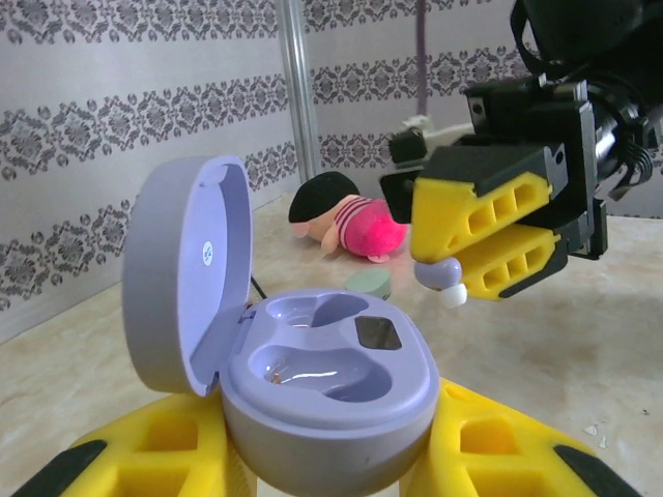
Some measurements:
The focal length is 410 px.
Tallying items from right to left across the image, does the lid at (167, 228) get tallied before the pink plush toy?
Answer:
no
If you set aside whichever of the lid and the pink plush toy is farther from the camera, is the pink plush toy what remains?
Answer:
no
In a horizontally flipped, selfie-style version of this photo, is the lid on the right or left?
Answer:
right
